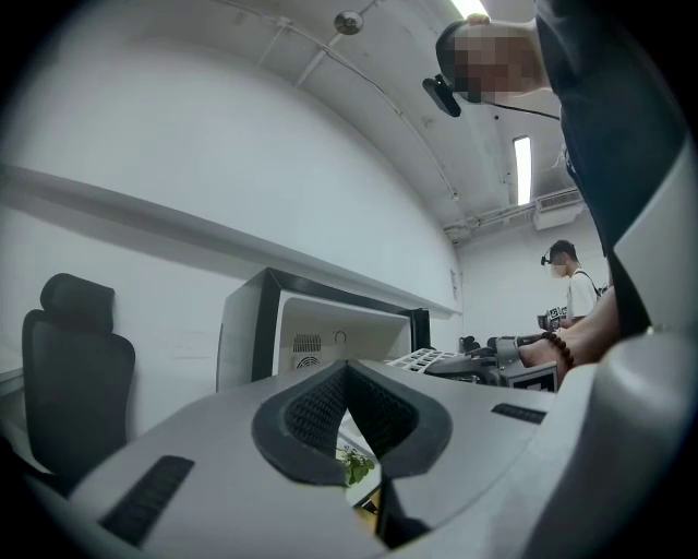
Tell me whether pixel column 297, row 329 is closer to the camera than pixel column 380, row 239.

Yes.

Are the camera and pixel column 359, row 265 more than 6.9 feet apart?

No.

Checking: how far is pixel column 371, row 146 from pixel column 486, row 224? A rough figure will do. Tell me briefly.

Around 8 feet.

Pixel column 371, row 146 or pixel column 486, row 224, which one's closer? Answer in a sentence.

That's pixel column 371, row 146.

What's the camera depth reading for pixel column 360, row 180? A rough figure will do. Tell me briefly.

Somewhere near 4 feet.

